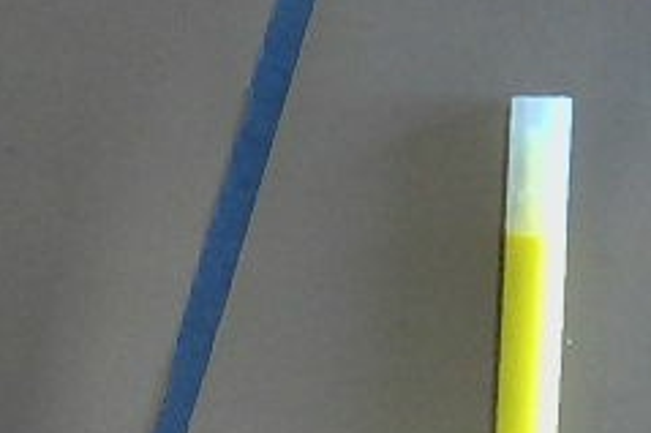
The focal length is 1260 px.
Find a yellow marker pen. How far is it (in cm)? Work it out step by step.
Pixel: (527, 423)
Edges: (496, 348), (561, 350)
Span in pixels = √((561 − 496)² + (350 − 348)²) = 65 px
Physical span ≈ 1.7 cm
Depth = focal length × physical span ÷ span in pixels = 1260 × 1.7 ÷ 65 = 33.0 cm
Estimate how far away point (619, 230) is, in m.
0.334
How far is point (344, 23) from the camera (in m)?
0.332
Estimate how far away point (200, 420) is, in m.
0.342
